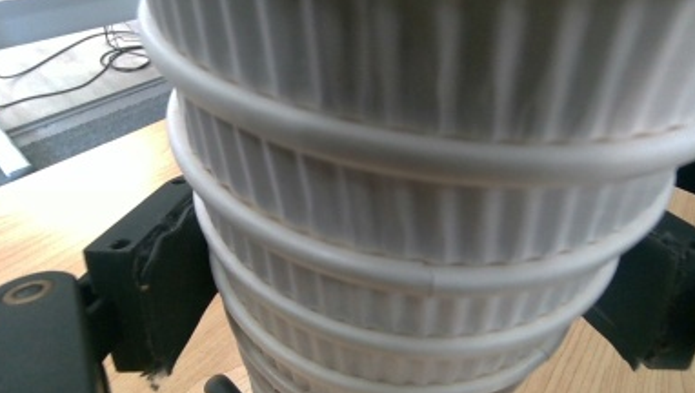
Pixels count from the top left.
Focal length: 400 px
nearest to cam (the surface at x=155, y=106|the surface at x=133, y=193): The surface at x=133, y=193
depth at the surface at x=148, y=102: 1665 millimeters
camera depth of the surface at x=50, y=15: 1430 millimeters
camera depth of the surface at x=639, y=279: 75 millimeters
sensor-to-surface at x=113, y=150 distance: 386 millimeters
distance camera to the surface at x=117, y=337: 74 millimeters
